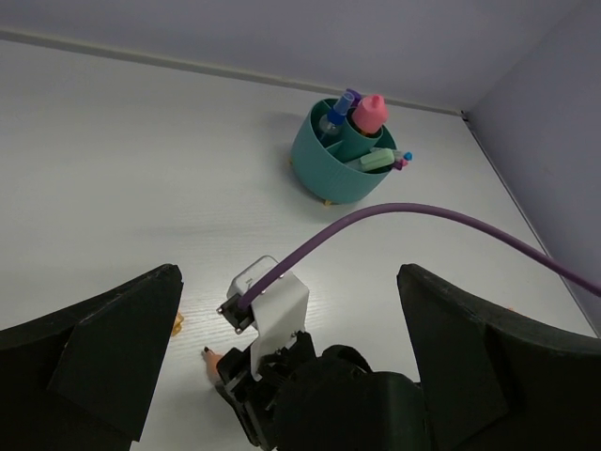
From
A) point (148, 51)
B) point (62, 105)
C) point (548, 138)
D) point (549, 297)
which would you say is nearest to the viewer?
point (62, 105)

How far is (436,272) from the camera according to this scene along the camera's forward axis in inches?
23.41

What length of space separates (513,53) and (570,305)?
55.3 centimetres

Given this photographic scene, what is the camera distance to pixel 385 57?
72.2cm

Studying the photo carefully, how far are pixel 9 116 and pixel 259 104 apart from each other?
34.3cm

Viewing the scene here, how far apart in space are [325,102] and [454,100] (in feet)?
1.675

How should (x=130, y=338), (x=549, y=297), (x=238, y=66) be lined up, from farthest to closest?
(x=549, y=297), (x=238, y=66), (x=130, y=338)

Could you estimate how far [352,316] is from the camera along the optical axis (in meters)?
0.486

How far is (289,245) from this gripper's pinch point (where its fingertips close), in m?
0.351

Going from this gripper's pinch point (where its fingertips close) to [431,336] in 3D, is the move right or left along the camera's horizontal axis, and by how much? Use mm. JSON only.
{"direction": "right", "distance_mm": 46}

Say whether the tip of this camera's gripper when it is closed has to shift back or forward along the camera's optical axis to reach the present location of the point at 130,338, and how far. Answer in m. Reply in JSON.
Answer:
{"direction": "back", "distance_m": 0.041}

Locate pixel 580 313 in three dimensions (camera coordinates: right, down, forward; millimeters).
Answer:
(539, 160, 705)

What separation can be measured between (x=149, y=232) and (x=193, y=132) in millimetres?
180

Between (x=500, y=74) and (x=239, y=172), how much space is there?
0.708 m

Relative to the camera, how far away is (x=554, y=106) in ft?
2.575

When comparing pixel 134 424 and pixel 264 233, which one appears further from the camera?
pixel 264 233

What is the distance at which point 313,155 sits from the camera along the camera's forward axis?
0.506 meters

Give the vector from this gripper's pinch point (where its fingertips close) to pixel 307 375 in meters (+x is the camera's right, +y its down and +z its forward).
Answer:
(0.008, 0.064, 0.053)

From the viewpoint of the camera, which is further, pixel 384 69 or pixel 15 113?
pixel 384 69

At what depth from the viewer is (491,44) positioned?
768 millimetres

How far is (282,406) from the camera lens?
199 mm

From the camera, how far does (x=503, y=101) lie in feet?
2.895

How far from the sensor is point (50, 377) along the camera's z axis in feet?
0.245

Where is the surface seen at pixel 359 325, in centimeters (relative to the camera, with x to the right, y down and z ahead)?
(7.4, 12.4, 48.2)

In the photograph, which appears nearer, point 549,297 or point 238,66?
point 238,66

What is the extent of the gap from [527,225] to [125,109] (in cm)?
79.6

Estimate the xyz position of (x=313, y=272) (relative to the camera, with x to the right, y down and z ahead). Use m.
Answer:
(0.013, 0.056, 0.494)
